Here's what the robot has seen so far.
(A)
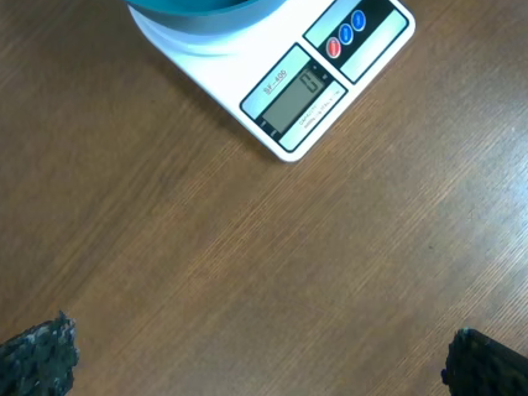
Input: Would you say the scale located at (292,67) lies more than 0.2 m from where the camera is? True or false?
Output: True
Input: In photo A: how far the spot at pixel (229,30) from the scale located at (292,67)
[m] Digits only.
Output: 0.058
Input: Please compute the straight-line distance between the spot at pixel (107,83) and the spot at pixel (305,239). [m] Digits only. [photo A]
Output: 0.209
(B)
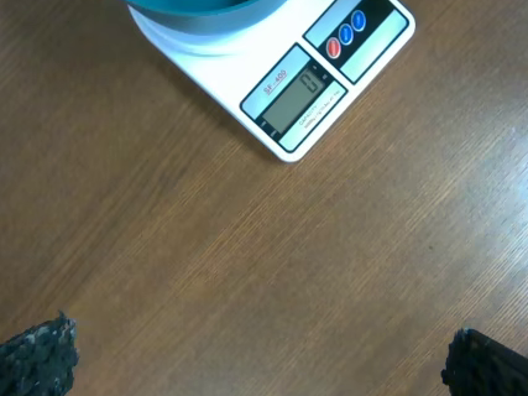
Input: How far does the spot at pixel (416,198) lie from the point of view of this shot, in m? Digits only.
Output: 0.319
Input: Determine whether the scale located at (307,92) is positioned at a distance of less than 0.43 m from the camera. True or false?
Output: True
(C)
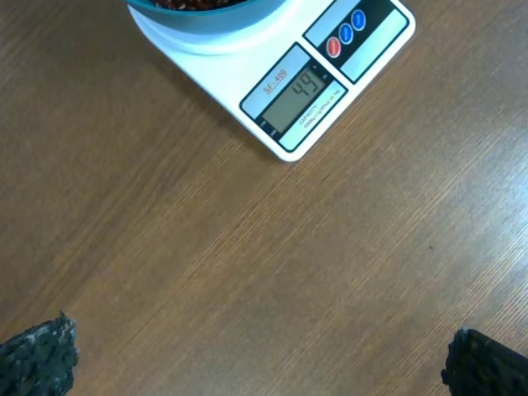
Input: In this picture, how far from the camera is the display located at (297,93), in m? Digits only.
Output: 0.311
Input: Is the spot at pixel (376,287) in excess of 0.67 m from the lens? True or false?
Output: False
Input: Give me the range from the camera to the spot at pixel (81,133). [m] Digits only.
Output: 0.337
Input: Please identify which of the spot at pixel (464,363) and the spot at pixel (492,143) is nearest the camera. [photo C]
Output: spot at pixel (464,363)
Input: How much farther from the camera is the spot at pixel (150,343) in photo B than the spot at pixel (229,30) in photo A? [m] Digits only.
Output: 0.042
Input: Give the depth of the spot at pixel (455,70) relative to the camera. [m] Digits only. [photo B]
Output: 0.325
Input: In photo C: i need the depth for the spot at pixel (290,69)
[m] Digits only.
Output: 0.311
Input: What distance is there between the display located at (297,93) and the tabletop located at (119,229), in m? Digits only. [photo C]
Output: 0.180
